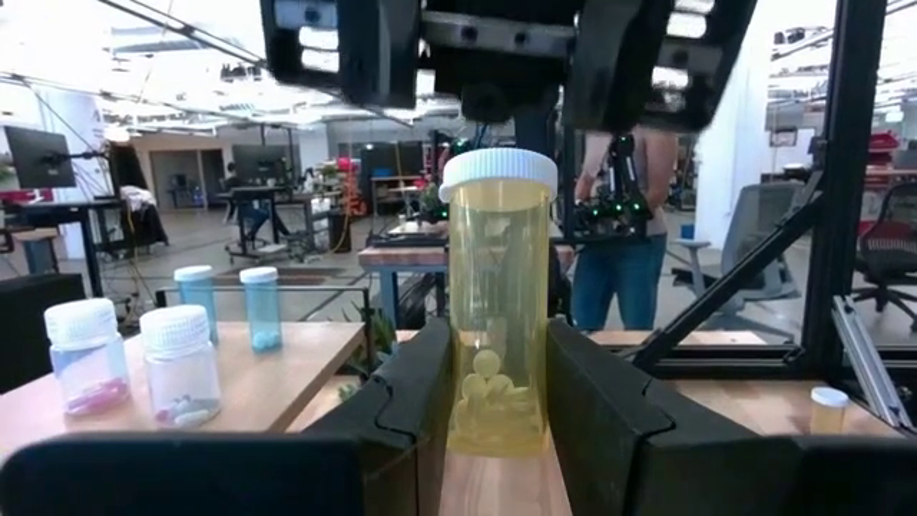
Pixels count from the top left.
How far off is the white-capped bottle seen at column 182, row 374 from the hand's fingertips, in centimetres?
22.8

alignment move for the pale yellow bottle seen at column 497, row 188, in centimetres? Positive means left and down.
0.2, -3.6

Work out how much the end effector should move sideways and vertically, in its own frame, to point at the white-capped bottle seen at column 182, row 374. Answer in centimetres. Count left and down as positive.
16.7, 9.2

